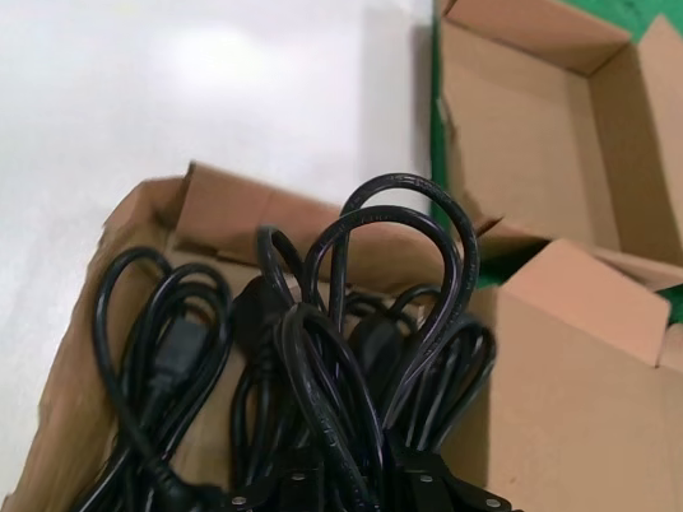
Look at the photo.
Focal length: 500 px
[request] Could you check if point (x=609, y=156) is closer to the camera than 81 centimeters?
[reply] yes
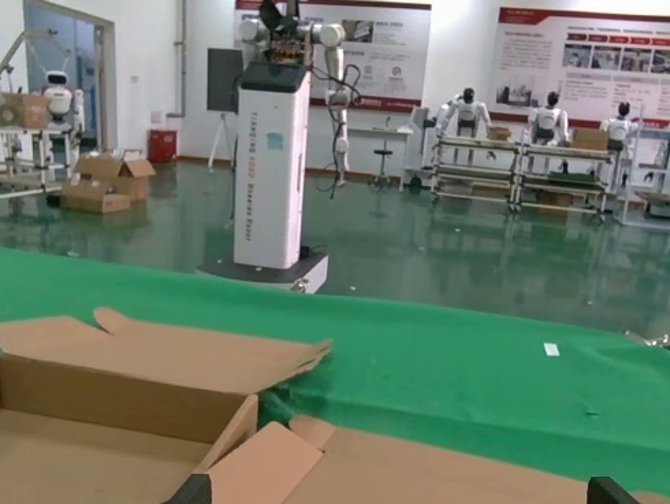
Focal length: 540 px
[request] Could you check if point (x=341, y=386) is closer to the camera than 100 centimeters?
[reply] yes
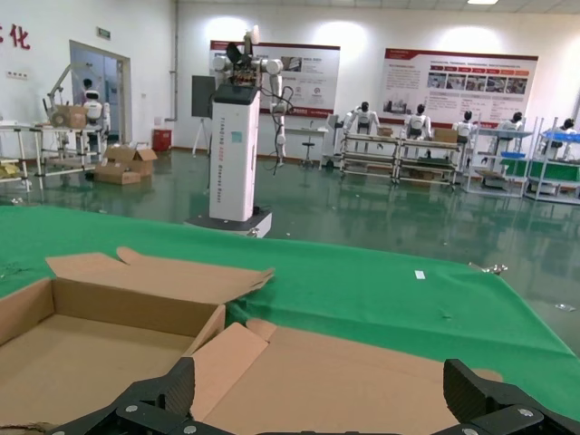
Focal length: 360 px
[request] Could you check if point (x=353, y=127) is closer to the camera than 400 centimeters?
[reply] no
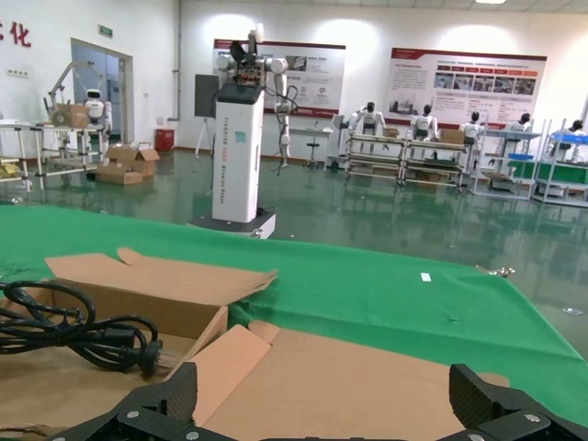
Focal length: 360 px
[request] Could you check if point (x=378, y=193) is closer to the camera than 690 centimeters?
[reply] yes
